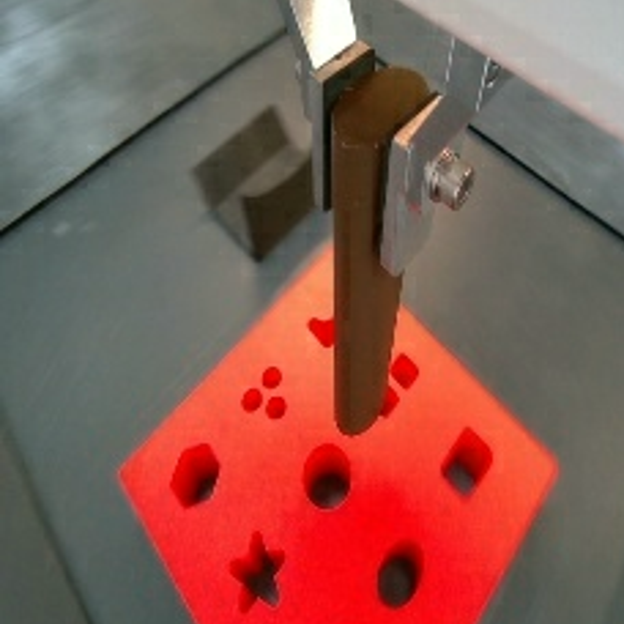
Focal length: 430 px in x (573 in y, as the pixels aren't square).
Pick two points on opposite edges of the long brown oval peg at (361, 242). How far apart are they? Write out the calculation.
True size ≈ 14.2 cm
Edges: (336, 418), (386, 68)
Size in pixels = √((386 - 336)² + (418 - 68)²) = 354 px
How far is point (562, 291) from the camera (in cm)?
43.2
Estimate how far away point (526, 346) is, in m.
0.406
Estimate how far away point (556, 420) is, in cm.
37.5
